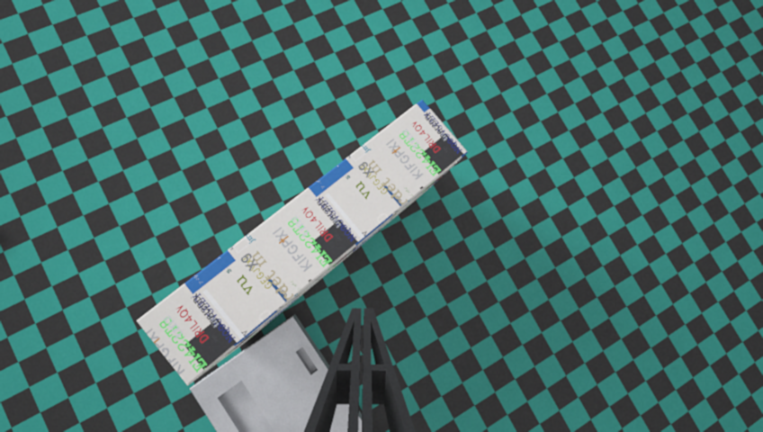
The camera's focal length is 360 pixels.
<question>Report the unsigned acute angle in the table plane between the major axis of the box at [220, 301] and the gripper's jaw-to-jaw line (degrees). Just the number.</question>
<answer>41</answer>
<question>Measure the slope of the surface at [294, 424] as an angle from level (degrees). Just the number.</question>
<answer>0</answer>
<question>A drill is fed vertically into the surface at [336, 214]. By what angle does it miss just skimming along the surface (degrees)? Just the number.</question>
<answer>90</answer>
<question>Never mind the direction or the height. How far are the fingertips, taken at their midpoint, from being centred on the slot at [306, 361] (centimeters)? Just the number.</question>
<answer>6</answer>
